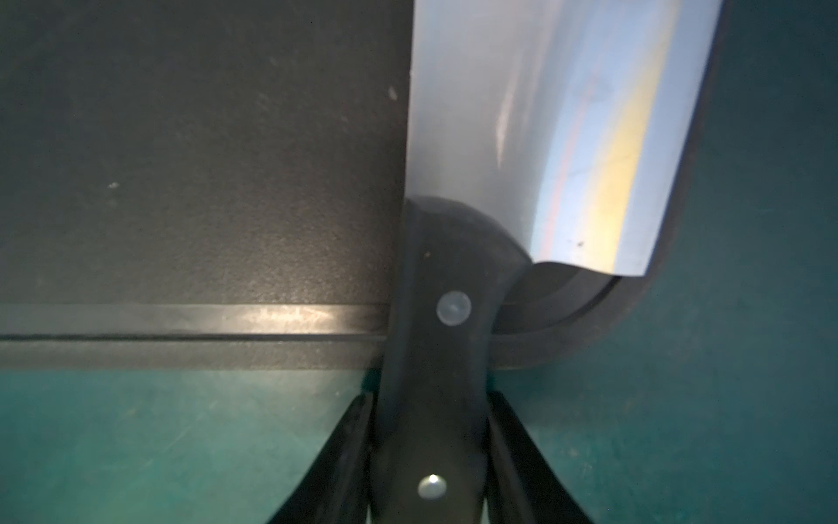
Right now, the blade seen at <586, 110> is 9.3 cm from the gripper tips.
